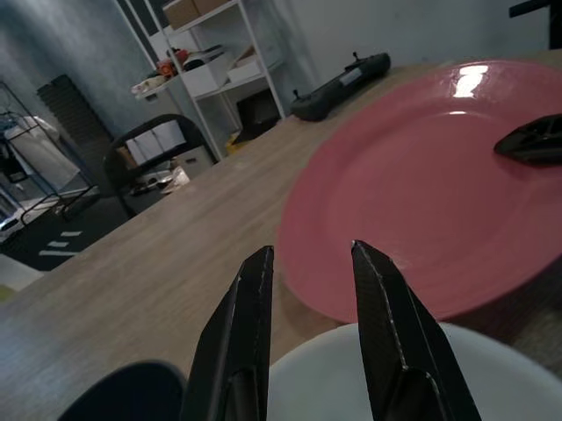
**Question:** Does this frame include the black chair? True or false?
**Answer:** True

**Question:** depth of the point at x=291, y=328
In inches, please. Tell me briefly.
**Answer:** Measured from the camera, the point at x=291, y=328 is 9.8 in away.

